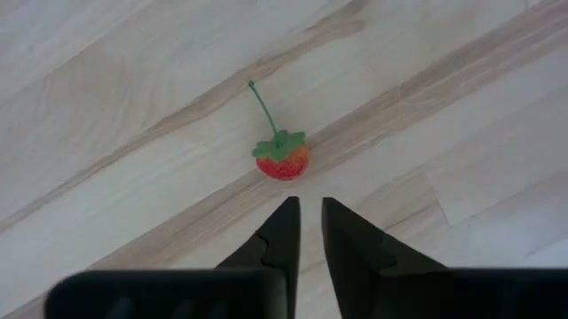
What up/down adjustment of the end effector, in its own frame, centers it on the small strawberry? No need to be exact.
up by 1 centimeter
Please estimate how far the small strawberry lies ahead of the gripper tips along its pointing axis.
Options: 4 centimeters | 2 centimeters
4 centimeters
